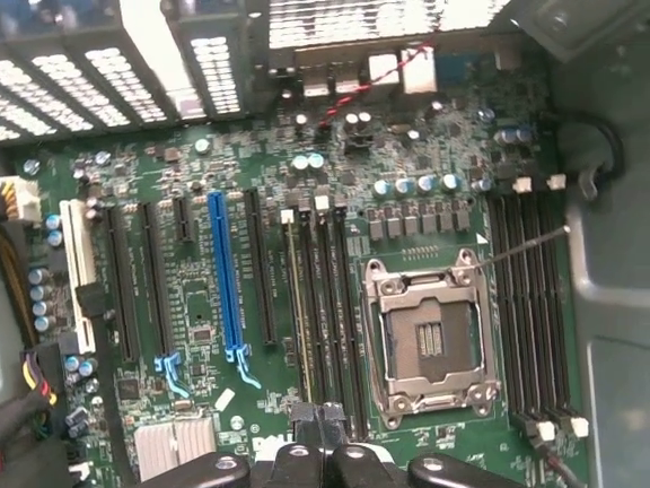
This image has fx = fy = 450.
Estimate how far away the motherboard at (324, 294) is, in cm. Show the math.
Actual span: about 32.3 cm
Endpoints: (36, 322), (568, 271)
Span in the image = sqrt((568 - 36)^2 + (322 - 271)^2) = 534 px
Distance from the camera = focal length * actual span / span in the image = 450 * 32.3 / 534 = 27.2 cm
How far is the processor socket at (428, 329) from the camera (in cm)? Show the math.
Actual span: about 8.4 cm
Endpoints: (422, 271), (437, 409)
Span in the image = sqrt((437 - 422)^2 + (409 - 271)^2) = 139 px
Distance from the camera = focal length * actual span / span in the image = 450 * 8.4 / 139 = 27.2 cm
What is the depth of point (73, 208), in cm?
24.9
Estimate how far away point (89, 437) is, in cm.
26.8
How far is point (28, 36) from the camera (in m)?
0.153
